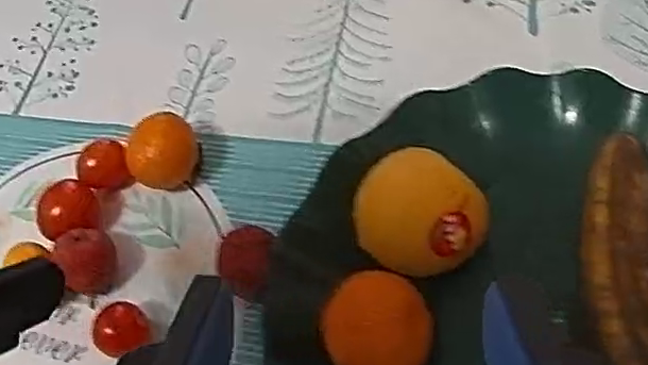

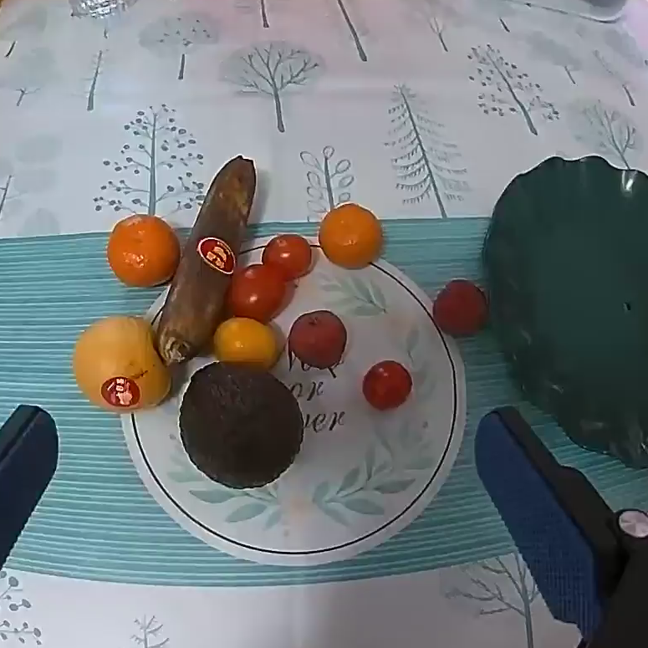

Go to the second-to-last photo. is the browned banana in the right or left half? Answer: right
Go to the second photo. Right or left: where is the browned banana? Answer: left
